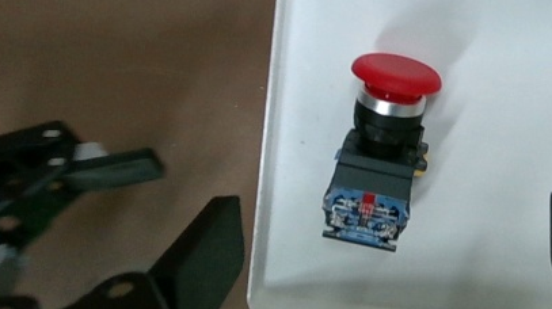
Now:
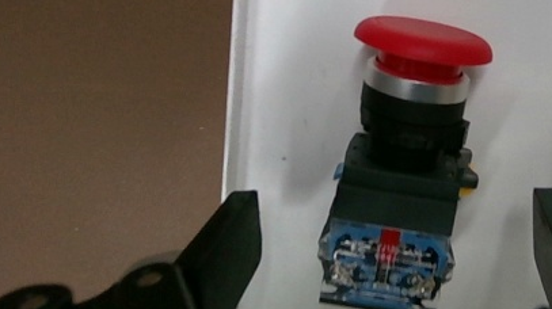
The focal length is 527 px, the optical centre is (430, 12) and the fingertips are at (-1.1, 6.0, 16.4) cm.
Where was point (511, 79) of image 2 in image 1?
[458, 96]
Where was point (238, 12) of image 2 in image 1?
[275, 45]
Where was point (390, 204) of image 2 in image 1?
[369, 178]
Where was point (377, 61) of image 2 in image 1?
[365, 86]
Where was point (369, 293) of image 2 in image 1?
[354, 232]
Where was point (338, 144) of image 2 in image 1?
[339, 135]
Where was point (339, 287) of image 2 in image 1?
[335, 228]
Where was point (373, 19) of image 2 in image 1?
[364, 58]
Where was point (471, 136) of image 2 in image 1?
[426, 135]
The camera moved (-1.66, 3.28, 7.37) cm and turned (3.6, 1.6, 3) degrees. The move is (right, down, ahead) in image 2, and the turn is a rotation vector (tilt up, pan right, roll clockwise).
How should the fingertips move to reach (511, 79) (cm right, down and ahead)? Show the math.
Same point in image 1: (458, 96)
Lens distortion: small
With the camera's turn undone = (458, 96) rotated by (-3.6, -1.6, -3) degrees = (449, 129)
Parallax in x = 449 - 511 = -62 px
Pixels from centre = 449 - 430 = 19 px
Depth = (focal length × move right - pixels from centre × move ahead) / parallax = (527 × (-1.66) - 19 × 7.37) / (-62) = (-874.82 - 140.03) / (-62) = -1014.85 / (-62) = 16.4 cm
Right of the camera = (x - centre x) × depth / focal length = (511 - 430) × 16.4 / 527 = 2.5 cm
Down from the camera = (y - centre y) × depth / focal length = (79 - 12) × 16.4 / 527 = 2.1 cm
Offset = (right, down, depth) - fingertips = (2.5, 2.1, 16.4) - (-1.1, 6.0, 16.4) = (3.6, -3.9, 0.0) cm
Between the fingers? no
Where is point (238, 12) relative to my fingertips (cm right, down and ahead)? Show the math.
Same point in image 1: (275, 45)
Lens distortion: small
With the camera's turn undone = (275, 45) rotated by (-3.6, -1.6, -3) degrees = (261, 87)
Parallax in y = 87 - 12 = 75 px
Pixels from centre = 87 - 12 = 75 px
Depth = (focal length × move down - pixels from centre × move ahead) / parallax = (527 × 3.28 - 75 × 7.37) / 75 = (1728.56 - 552.75) / 75 = 1175.81 / 75 = 15.7 cm
Right of the camera = (x - centre x) × depth / focal length = (238 - 430) × 15.7 / 527 = -5.7 cm
Down from the camera = (y - centre y) × depth / focal length = (12 - 12) × 15.7 / 527 = 0.0 cm
Offset = (right, down, depth) - fingertips = (-5.7, 0.0, 15.7) - (-1.1, 6.0, 16.4) = (-4.6, -6.0, -0.7) cm
Between the fingers? no
